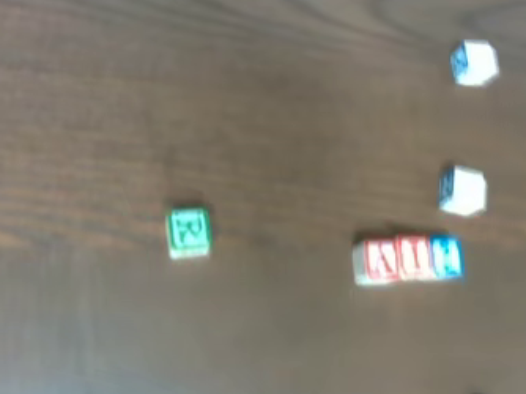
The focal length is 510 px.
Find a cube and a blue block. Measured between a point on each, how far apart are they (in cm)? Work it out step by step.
Cube: pixel (188, 221), depth ~ 38.8 cm
Blue block: pixel (446, 249), depth ~ 44.6 cm
Difference across the image ~ 21.0 cm
Depth difference = 44.6 - 38.8 = 5.8 cm
Distance = sqrt(difference across the image**2 + depth difference**2) = sqrt(21.0**2 + 5.8**2) = 21.8 cm
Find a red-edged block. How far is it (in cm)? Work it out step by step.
Position in the image: (411, 245)
Opposite edges: (413, 237), (417, 279)
Size in pixels = sqrt((417 - 413)**2 + (279 - 237)**2) = 42 px
True size ~ 3.6 cm
Depth = focal length * true size / size in pixels = 510 * 3.6 / 42 = 43.7 cm
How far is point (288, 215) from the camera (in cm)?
44.3
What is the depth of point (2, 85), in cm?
39.4
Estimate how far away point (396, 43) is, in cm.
51.6
